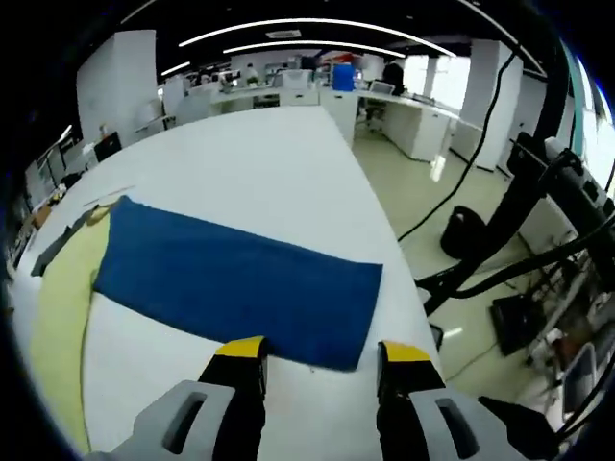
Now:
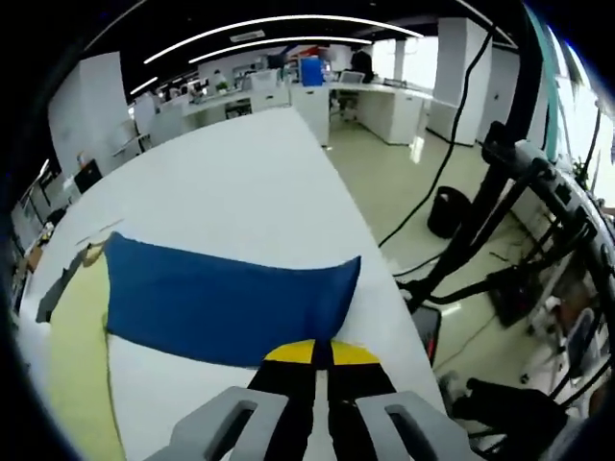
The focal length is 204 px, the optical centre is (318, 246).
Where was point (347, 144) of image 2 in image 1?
[369, 154]
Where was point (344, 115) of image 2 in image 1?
[370, 125]
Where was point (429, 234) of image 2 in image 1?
[440, 253]
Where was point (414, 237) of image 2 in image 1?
[426, 254]
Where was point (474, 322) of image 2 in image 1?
[475, 346]
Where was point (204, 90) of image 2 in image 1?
[234, 82]
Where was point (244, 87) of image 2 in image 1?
[275, 84]
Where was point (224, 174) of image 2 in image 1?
[247, 156]
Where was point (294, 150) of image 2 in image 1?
[321, 143]
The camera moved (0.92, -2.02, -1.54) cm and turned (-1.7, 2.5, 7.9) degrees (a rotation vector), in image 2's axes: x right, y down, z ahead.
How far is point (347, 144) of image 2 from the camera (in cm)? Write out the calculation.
Match in image 1: (369, 154)
Lens distortion: too large to triangulate
Depth by eye ≈ 224.4 cm
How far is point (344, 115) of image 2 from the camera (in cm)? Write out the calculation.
Match in image 1: (370, 125)
Lens distortion: too large to triangulate
Depth by eye ≈ 311.4 cm
